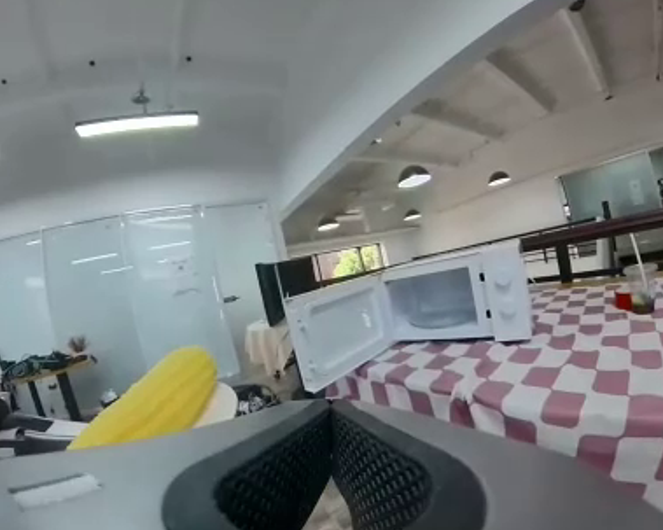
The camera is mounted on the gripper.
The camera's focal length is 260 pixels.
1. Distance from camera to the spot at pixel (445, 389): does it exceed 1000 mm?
No.
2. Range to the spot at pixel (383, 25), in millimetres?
Looks like 1663 mm.
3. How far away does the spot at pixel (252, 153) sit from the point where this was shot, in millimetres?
That's 3806 mm.
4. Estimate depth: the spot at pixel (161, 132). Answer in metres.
Around 3.140 m.
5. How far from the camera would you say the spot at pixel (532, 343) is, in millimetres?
The spot at pixel (532, 343) sits about 551 mm away.
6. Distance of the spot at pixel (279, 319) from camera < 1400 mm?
No.
